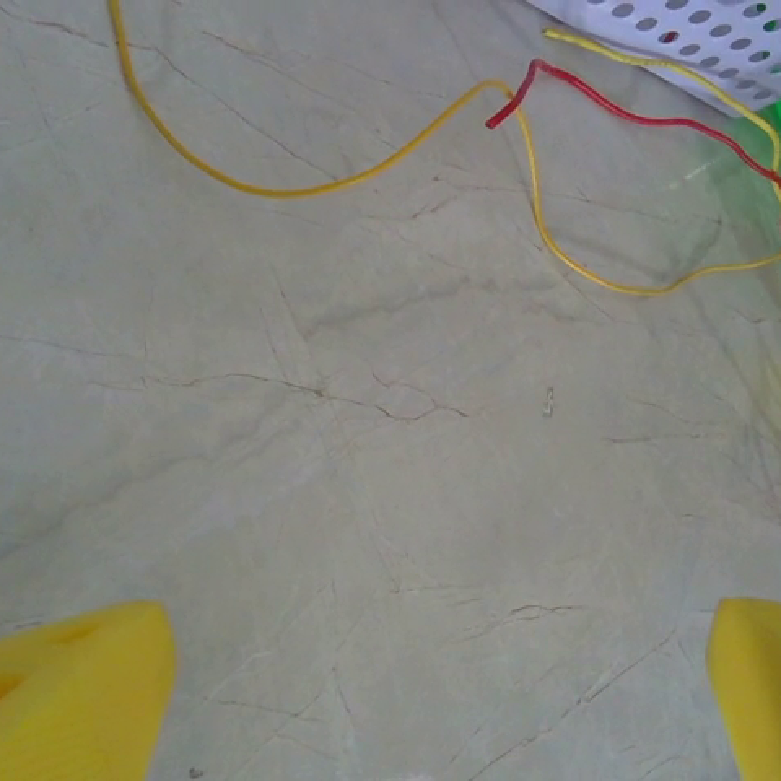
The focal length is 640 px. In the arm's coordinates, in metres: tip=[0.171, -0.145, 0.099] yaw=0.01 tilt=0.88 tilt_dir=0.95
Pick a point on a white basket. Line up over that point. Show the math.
White basket: pixel (767, 49)
Where the gripper would land: (241, 594)
Gap right in the picture ≈ 0.201 m
Gap up in the picture ≈ 0.221 m
Picture right, in the arm's axes = (cos(yaw), sin(yaw)) = (cos(0.01), sin(0.01)) = (1.000, 0.010)
Picture up, in the arm's axes = (-sin(yaw), cos(yaw)) = (-0.010, 1.000)
Move = gap right × picture right + gap up × picture up = 0.201 × (1.000, 0.010) + 0.221 × (-0.010, 1.000) = (0.199, 0.223) m
New position = tip + move = (0.171, -0.145) + (0.199, 0.223) = (0.370, 0.078) m
Distance to move = √(0.199² + 0.223²) = 0.299 m
Lined up to begin with (within 0.02 m)? 0.299 ≥ 0.02, so no
